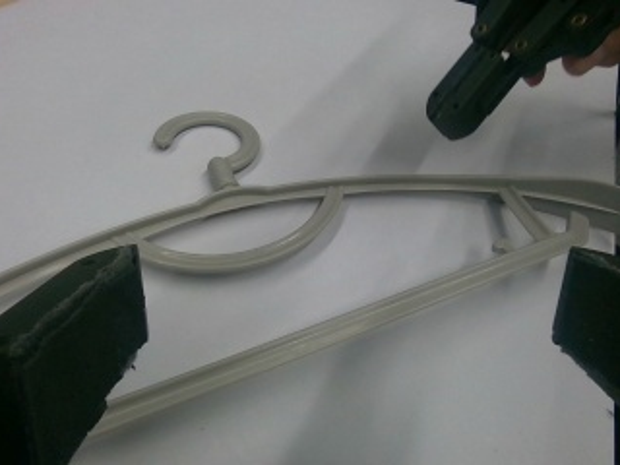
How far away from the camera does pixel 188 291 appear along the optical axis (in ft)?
0.670

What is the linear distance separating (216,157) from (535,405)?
211mm

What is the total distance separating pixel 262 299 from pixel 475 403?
0.106m

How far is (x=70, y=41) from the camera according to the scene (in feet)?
1.123

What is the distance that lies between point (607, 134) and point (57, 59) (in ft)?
1.393

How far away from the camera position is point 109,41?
0.347 m

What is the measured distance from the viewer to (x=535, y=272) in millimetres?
227

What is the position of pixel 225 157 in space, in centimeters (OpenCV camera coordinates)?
(-5.2, -4.6, 26.2)

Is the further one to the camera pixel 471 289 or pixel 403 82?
pixel 403 82

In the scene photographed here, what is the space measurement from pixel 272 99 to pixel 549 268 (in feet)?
0.704

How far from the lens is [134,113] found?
0.289m

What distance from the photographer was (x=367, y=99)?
1.051 feet

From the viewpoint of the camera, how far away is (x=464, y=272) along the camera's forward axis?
8.54 inches

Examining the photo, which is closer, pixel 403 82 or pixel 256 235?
pixel 256 235

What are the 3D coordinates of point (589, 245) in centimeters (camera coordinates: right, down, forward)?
(16.1, 0.7, 24.0)

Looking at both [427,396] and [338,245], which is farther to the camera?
[338,245]

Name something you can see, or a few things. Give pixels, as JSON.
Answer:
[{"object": "hanger", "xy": [405, 185]}]

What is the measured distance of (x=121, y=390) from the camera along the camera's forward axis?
172 mm
